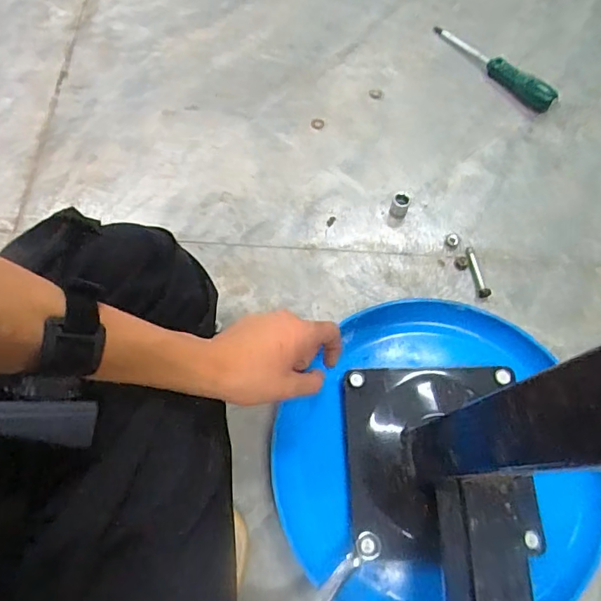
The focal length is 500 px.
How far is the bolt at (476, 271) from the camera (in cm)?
54.2
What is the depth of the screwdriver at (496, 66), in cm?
64.8
